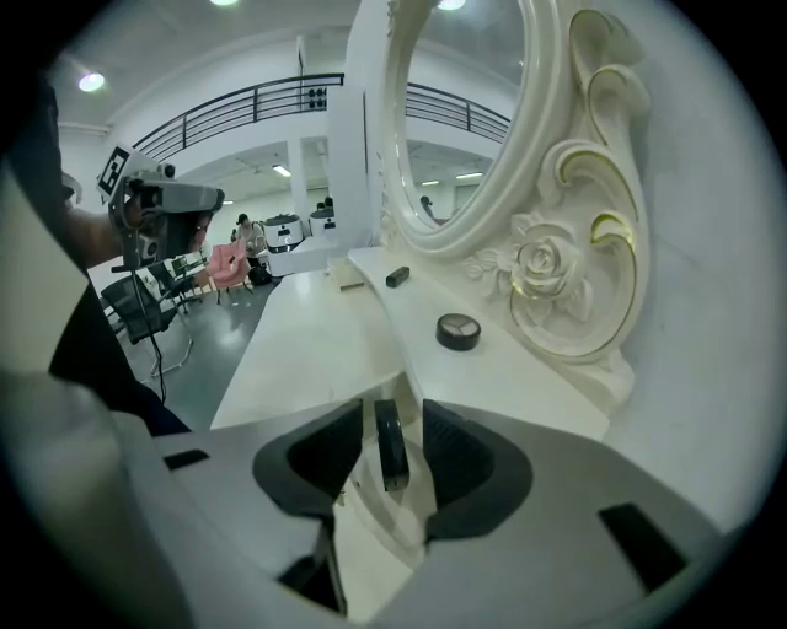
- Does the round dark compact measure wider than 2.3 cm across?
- Yes
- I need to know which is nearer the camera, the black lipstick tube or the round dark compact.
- Going with the round dark compact.
